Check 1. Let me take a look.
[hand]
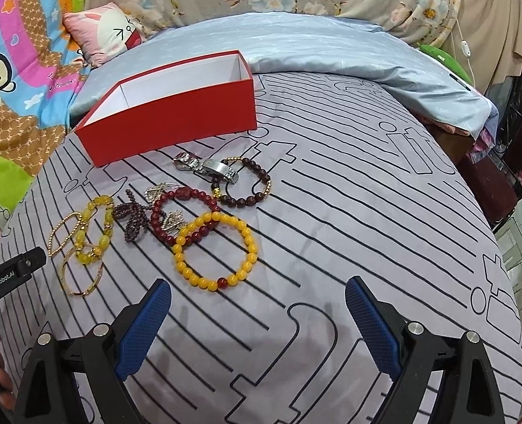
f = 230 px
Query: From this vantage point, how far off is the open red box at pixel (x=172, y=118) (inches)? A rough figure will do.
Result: 9
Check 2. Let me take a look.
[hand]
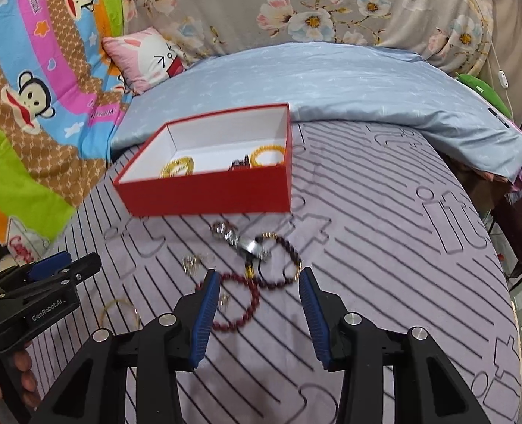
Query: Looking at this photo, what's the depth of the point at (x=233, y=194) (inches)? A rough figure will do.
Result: 10
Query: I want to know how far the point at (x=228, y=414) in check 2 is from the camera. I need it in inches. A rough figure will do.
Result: 5
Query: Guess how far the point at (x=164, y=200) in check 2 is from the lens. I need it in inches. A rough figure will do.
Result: 11
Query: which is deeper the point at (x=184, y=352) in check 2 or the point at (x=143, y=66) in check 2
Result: point at (x=143, y=66) in check 2
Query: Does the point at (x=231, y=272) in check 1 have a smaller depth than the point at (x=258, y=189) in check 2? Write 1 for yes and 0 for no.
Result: 1
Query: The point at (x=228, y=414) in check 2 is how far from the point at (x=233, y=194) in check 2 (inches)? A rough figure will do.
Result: 9
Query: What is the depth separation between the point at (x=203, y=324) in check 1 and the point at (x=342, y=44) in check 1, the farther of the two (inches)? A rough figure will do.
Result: 14
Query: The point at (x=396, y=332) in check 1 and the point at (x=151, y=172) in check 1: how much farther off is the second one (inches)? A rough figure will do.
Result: 7
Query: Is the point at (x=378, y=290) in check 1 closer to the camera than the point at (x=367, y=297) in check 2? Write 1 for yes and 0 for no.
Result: 1
